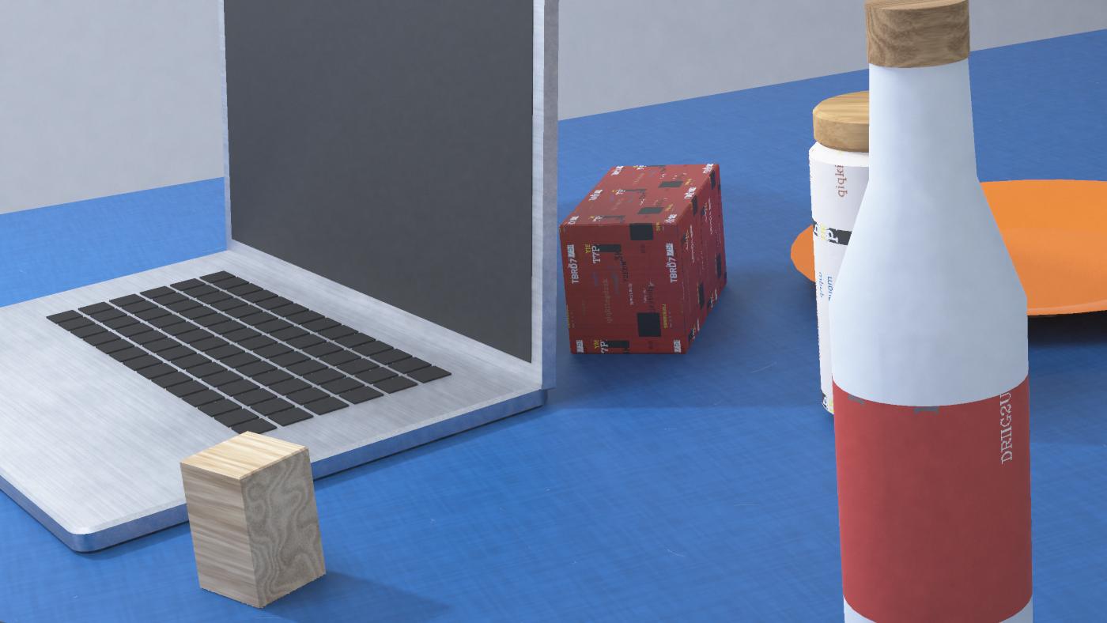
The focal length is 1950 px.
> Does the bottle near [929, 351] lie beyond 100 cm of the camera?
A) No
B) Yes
A
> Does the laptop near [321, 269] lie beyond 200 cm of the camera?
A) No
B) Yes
A
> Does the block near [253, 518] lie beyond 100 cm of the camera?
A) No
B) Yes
A
